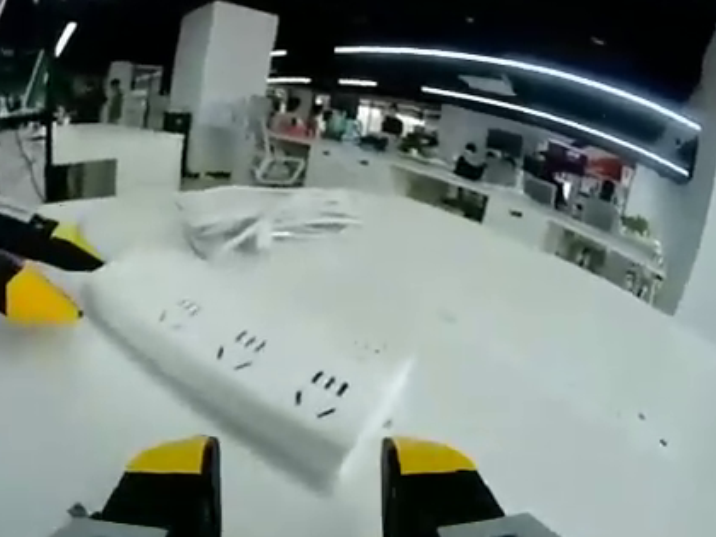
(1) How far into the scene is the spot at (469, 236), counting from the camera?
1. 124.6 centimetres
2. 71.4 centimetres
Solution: 2
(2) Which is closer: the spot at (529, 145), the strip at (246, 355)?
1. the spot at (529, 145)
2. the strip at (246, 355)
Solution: 2
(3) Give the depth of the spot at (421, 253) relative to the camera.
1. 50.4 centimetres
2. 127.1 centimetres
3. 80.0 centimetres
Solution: 1
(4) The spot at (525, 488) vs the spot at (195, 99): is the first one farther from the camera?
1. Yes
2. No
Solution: 2
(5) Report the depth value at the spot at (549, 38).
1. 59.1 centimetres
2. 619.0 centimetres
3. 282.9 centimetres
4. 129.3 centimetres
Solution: 3
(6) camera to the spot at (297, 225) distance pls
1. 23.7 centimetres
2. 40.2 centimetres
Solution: 2
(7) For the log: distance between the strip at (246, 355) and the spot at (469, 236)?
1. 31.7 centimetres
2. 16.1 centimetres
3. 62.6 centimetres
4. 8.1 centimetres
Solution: 3
